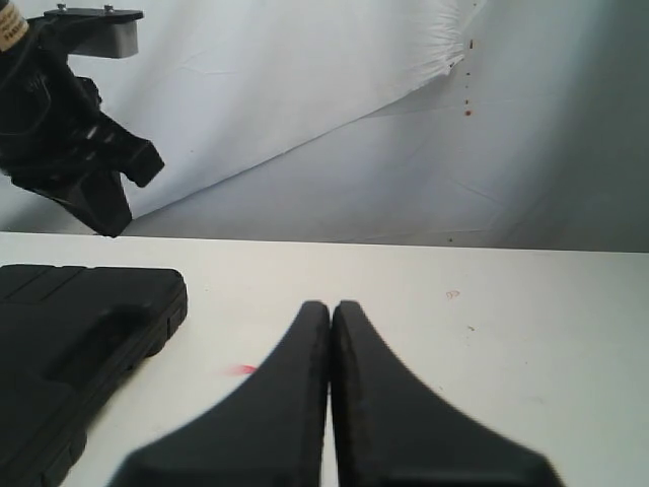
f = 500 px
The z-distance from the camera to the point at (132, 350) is 43.5 centimeters.
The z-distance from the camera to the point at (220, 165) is 98.6 centimeters.
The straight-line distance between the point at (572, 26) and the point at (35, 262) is 88.4 centimeters.
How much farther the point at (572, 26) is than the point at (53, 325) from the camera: 35.7 centimeters.
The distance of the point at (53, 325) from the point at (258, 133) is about 57.2 centimeters.
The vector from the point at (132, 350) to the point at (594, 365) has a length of 41.4 centimeters.
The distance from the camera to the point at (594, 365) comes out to 46.0 centimeters.
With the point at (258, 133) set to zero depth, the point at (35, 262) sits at -23.8 centimeters.
